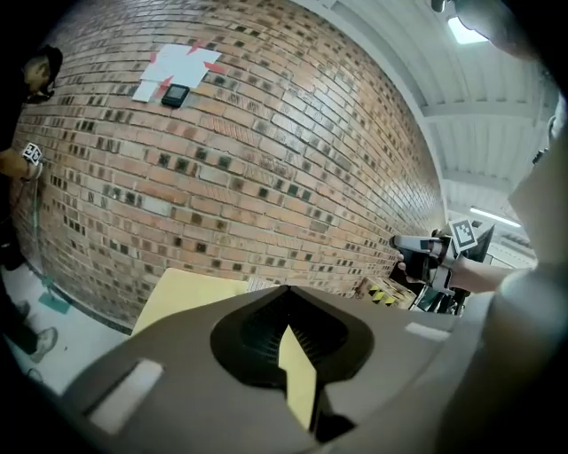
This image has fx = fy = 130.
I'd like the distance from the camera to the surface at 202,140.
Around 15.6 in.
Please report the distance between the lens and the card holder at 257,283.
18.3 in, roughly.
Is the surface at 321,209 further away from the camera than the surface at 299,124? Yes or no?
yes
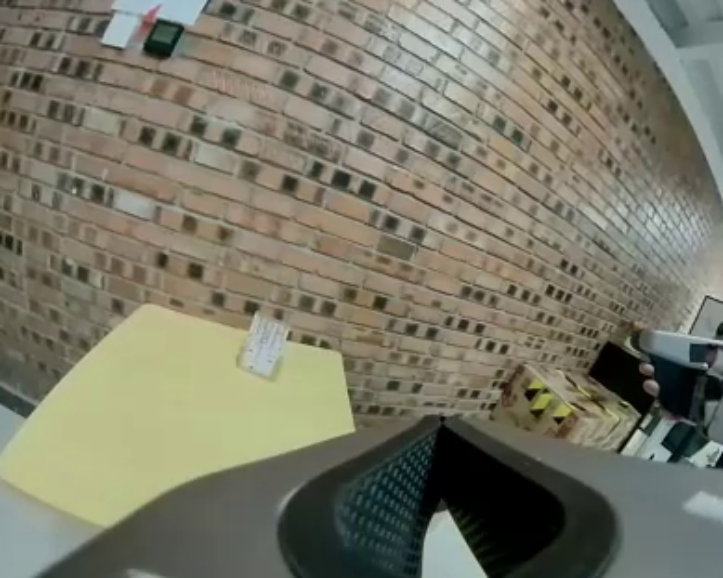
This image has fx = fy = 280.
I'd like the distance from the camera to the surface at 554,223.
Around 34.0 in.
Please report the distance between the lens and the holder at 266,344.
26.4 in, roughly.
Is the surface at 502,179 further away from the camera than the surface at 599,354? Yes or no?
no
